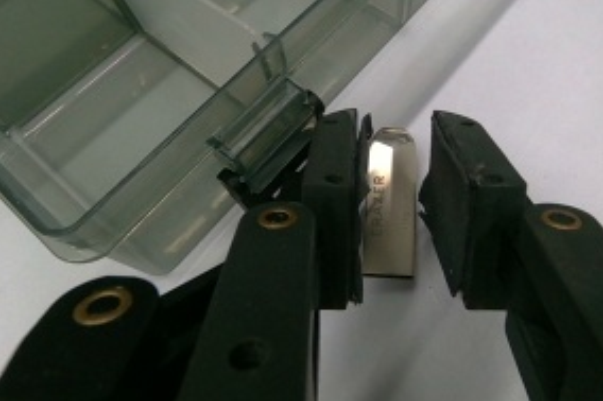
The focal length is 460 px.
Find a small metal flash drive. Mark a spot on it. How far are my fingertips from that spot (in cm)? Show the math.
Where the fingertips would meet: pixel (406, 159), depth ≈ 11.2 cm
Small metal flash drive: pixel (389, 240), depth ≈ 10.4 cm
Forward = object depth - fingertip depth = 10.4 - 11.2 = -0.8 cm
Right of the fingertips ≈ -0.4 cm
Down from the fingertips ≈ 1.8 cm
Straight-line distance = √(forward² + right² + down²) = √((-0.8)² + (-0.4)² + 1.8²) = 2.0 cm
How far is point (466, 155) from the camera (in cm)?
8.2
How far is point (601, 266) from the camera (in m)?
0.061
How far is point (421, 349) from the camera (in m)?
0.101
